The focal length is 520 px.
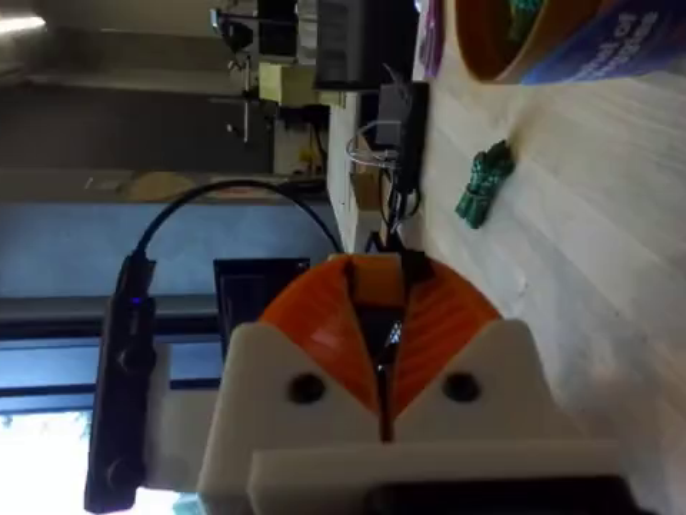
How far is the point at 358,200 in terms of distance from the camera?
168.7 cm

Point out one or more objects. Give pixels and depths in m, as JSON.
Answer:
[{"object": "small green vegetable", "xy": [485, 182], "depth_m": 0.503}]

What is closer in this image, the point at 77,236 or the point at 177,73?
the point at 77,236

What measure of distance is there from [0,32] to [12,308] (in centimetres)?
428.7

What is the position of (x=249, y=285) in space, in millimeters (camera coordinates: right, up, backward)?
(-406, -121, -2318)

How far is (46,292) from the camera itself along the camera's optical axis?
3409 millimetres

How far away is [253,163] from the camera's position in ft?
16.448

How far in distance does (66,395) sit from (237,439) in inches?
133.09

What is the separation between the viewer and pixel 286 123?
543.3 centimetres

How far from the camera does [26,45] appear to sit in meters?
6.413

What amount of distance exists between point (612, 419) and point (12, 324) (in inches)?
145.29

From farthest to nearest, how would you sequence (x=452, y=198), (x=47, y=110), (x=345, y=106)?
1. (x=47, y=110)
2. (x=345, y=106)
3. (x=452, y=198)

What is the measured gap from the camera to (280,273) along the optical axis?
2289mm

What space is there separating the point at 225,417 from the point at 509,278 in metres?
0.406

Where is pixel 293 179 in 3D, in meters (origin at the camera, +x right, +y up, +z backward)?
(-0.397, 0.635, -4.279)

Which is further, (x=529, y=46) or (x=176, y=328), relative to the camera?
(x=176, y=328)

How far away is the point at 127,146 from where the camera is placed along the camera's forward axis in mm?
4986

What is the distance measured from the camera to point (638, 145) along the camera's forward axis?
0.313 meters
